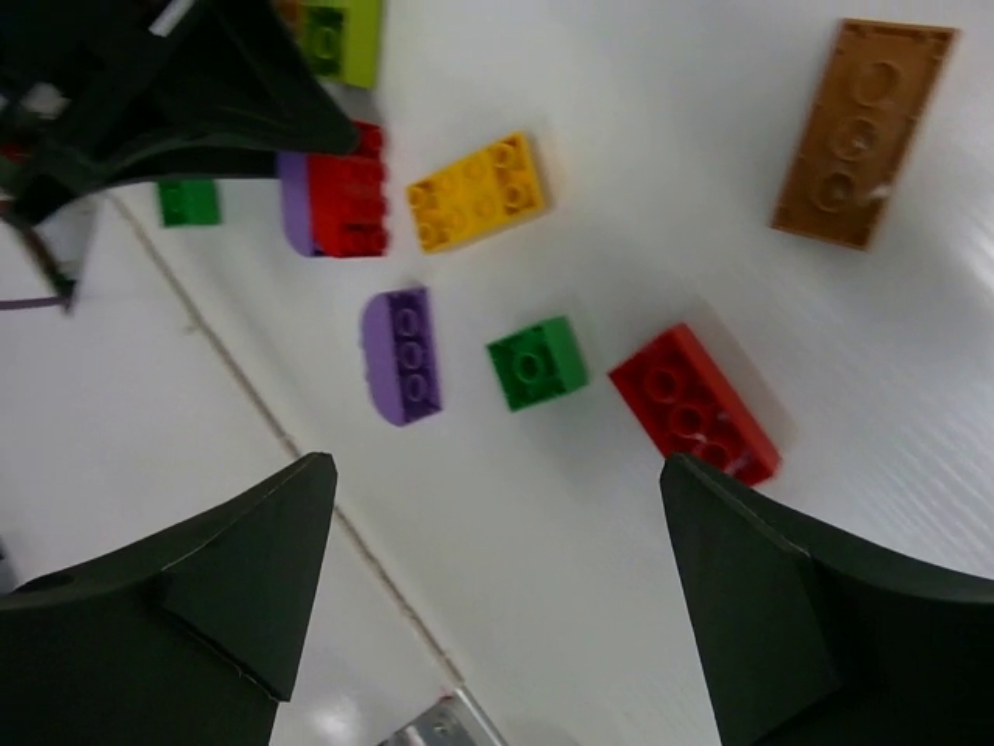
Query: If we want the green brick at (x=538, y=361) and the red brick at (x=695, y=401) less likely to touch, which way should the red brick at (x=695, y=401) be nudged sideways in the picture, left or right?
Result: right
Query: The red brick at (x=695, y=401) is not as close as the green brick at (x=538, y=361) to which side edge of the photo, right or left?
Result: left
